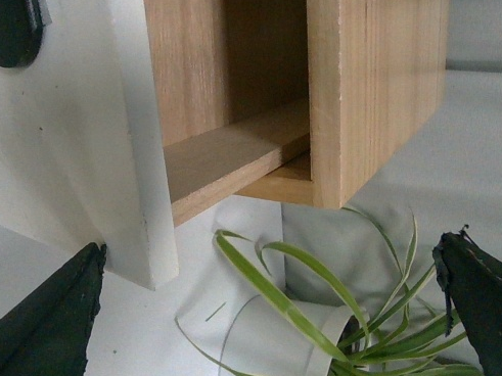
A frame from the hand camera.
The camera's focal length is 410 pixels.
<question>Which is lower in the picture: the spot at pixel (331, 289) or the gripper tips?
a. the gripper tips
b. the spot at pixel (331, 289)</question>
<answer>b</answer>
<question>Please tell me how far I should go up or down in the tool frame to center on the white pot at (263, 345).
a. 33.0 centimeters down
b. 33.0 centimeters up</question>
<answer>a</answer>
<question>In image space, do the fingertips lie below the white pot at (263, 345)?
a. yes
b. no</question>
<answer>b</answer>
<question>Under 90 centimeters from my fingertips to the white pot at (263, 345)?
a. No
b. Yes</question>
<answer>b</answer>
